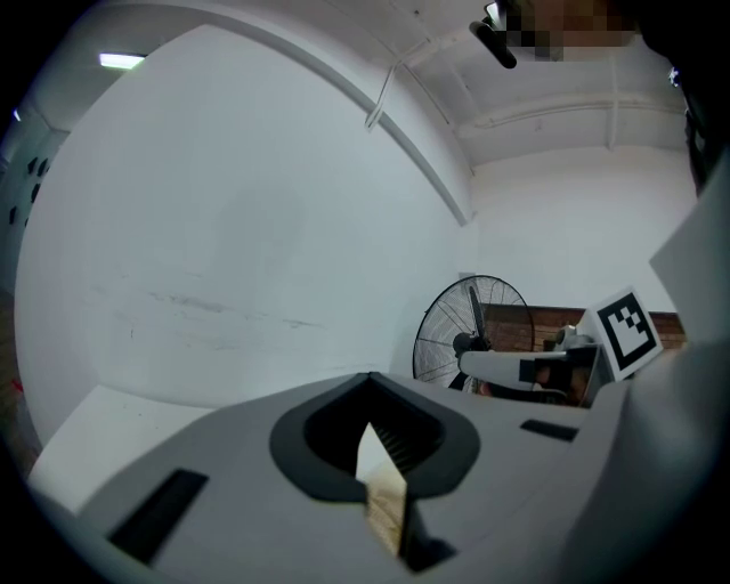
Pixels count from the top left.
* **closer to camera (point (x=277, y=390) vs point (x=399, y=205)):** point (x=277, y=390)
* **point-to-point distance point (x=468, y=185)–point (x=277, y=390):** 2323 millimetres
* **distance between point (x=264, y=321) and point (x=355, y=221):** 487 millimetres
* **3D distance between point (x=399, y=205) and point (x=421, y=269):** 385 millimetres
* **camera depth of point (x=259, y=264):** 436 millimetres
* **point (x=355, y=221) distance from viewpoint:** 655 millimetres
